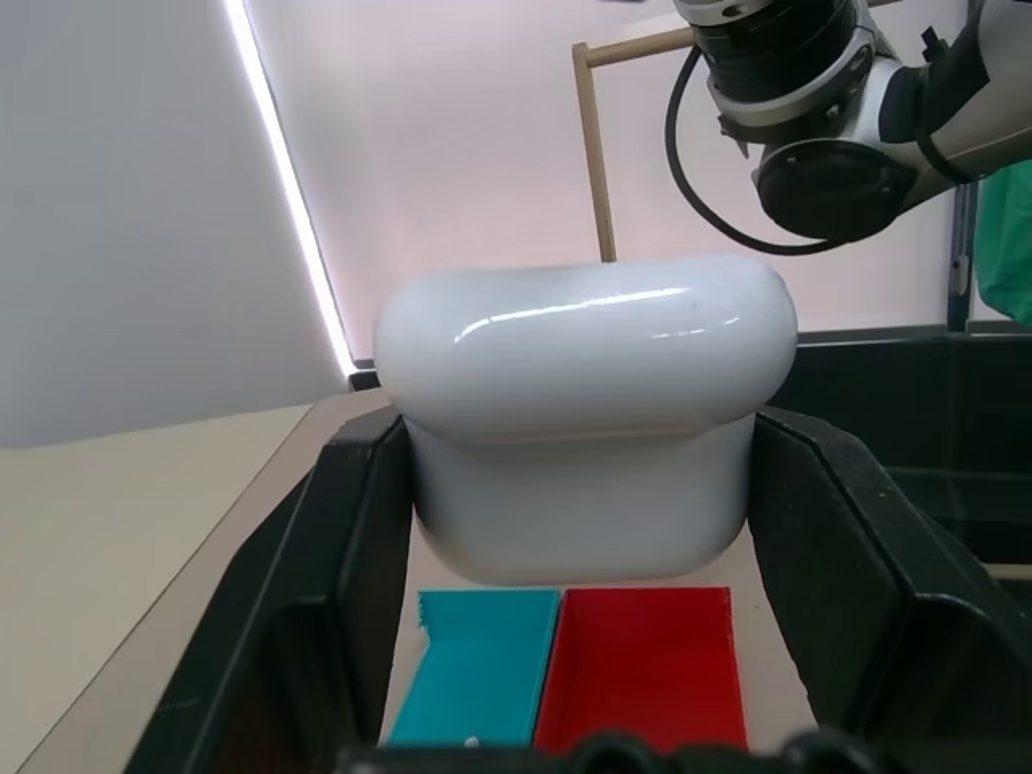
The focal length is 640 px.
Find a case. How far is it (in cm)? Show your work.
Location: (584, 421)
Edges: (408, 434), (756, 413)
Size in the image = √((756 − 408)² + (434 − 413)²) = 349 px
True size ≈ 4.7 cm
Distance = focal length × true size / size in the image = 640 × 4.7 / 349 = 8.6 cm
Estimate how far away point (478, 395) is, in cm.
7.6
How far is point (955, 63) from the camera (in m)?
0.252
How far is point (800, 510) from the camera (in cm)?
7.8
